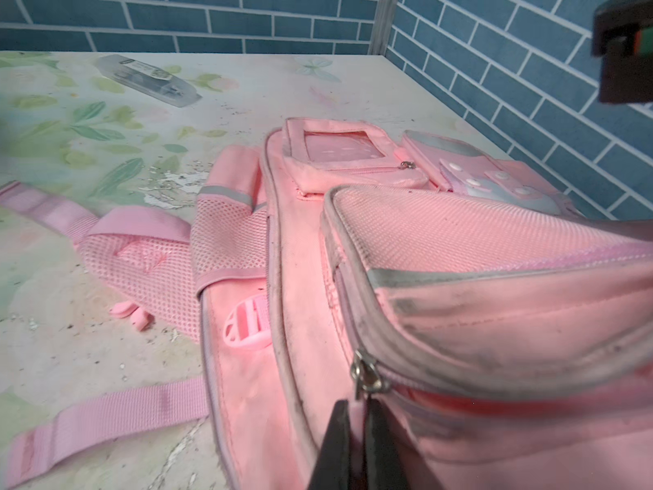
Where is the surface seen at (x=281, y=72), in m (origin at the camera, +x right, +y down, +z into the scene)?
(-0.080, -0.300, 0.539)

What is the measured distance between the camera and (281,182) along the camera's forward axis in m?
0.24

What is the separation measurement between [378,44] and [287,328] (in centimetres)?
79.9

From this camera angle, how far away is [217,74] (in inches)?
19.43

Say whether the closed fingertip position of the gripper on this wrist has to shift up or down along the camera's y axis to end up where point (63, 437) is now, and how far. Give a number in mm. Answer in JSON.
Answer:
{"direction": "down", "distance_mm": 52}

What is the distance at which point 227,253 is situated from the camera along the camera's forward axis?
202 mm

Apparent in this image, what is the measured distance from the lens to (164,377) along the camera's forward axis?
20.0 cm

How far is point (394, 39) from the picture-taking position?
2.291 ft

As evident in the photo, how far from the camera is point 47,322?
0.709 feet

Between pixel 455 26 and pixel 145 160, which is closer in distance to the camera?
pixel 145 160

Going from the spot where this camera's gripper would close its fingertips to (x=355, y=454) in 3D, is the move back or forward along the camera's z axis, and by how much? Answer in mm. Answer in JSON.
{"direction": "back", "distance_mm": 18}

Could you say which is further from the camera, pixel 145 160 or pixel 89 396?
pixel 145 160

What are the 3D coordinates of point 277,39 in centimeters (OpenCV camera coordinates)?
(-10.3, -41.8, 63.4)

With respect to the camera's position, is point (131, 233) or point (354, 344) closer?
point (354, 344)

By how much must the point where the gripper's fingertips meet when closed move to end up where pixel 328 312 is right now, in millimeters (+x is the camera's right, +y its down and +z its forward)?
(-7, -22, 45)

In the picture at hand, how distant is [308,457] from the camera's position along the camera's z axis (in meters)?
0.10

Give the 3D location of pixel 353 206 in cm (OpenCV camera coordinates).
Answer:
(1.8, -2.1, 16.7)

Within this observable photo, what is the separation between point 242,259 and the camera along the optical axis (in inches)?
7.83

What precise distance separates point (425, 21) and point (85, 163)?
2.200 ft

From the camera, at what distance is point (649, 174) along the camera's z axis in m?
0.34

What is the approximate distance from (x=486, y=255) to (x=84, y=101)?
495 mm

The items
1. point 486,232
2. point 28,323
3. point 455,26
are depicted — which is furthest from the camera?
point 455,26

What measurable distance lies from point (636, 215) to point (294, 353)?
1.766 feet

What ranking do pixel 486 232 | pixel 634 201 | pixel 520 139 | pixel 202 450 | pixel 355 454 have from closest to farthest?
pixel 355 454 → pixel 486 232 → pixel 202 450 → pixel 634 201 → pixel 520 139

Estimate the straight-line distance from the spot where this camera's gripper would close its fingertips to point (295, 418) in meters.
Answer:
0.03

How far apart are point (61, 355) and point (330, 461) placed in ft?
0.74

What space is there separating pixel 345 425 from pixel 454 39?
700 millimetres
